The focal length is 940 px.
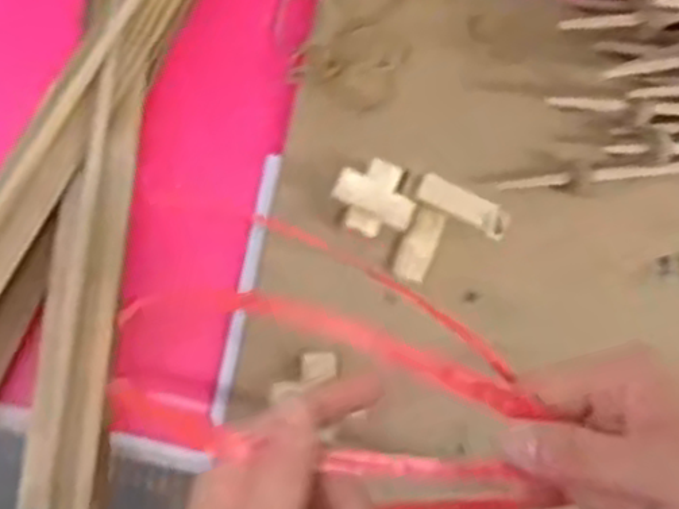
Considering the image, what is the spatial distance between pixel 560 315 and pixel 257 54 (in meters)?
0.35

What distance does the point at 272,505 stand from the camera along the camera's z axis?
406mm

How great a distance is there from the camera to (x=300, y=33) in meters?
0.86

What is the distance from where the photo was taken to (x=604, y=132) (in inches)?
35.07

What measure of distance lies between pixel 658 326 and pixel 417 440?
0.25 m

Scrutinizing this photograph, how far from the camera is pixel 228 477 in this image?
421 mm

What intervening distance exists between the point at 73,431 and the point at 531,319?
415 mm

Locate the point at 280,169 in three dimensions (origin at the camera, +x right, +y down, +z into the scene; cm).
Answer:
(-5.7, -7.7, 82.9)

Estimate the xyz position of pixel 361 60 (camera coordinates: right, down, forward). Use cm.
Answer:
(1.4, -17.4, 83.8)

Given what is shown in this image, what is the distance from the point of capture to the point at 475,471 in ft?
1.40

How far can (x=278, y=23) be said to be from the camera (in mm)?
852

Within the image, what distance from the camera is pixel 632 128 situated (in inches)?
34.10

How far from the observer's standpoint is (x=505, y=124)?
2.837ft

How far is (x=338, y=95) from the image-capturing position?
0.83 m

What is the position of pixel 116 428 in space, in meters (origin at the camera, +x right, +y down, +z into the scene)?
(-0.193, 0.147, 0.789)
